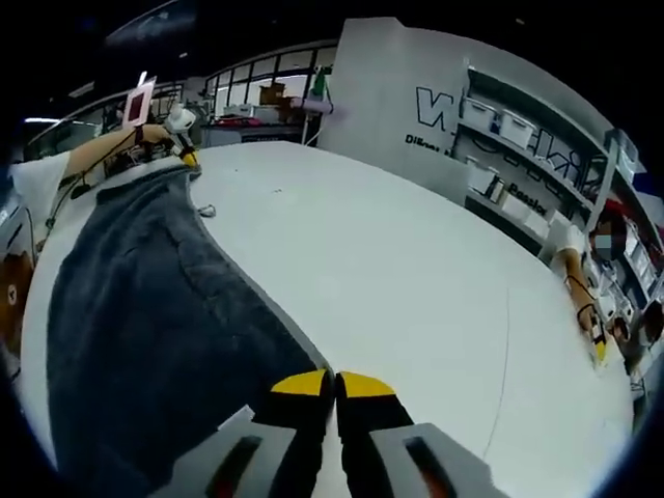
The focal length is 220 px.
Input: Say the depth of pixel (287,100).
1: 875 centimetres
2: 438 centimetres
3: 220 centimetres
Output: 3: 220 centimetres
Input: From this vantage point, how far off is the white table at (415,280)?
1: 42 centimetres
2: 29 centimetres
3: 20 centimetres
Output: 2: 29 centimetres
Input: From the camera, how far is pixel (335,138)?
1: 392 centimetres
2: 601 centimetres
3: 167 centimetres
4: 256 centimetres
Output: 4: 256 centimetres
Input: Which of the two, pixel (450,315) or pixel (369,141), is further from the camera?
1: pixel (369,141)
2: pixel (450,315)
Output: 1: pixel (369,141)
Input: I need the actual distance from the white table at (415,280) to pixel (188,338), not the on-screen one.
1: 13 centimetres
2: 28 centimetres
3: 6 centimetres
Output: 2: 28 centimetres
Input: Can you tell me whether pixel (188,338) or pixel (448,236) is closer to the camera?
1: pixel (188,338)
2: pixel (448,236)
Output: 1: pixel (188,338)
